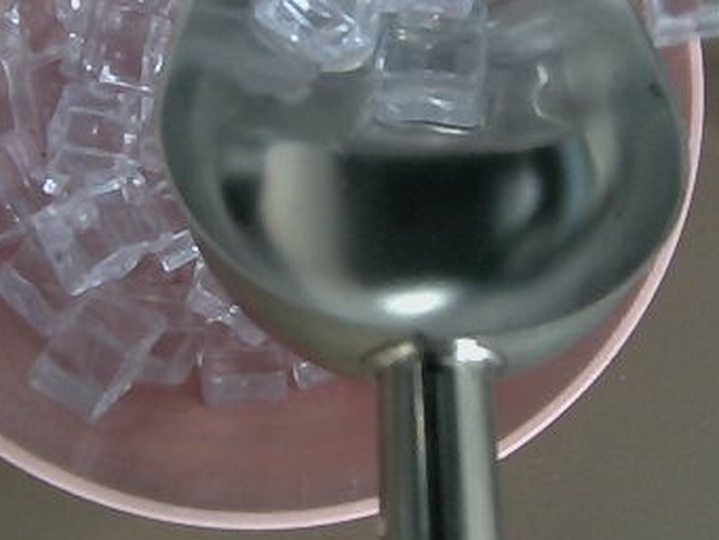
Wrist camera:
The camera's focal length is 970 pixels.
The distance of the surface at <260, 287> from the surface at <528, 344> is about 1.4 inches.
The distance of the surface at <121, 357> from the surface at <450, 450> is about 5.6 inches.
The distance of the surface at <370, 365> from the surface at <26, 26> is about 6.6 inches.
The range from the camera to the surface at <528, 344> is 4.9 inches.
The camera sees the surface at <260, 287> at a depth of 5.1 inches.
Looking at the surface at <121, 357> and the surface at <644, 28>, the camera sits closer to the surface at <644, 28>.
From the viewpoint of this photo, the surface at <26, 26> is 9.7 inches away.
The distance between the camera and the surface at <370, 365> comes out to 4.9 inches.
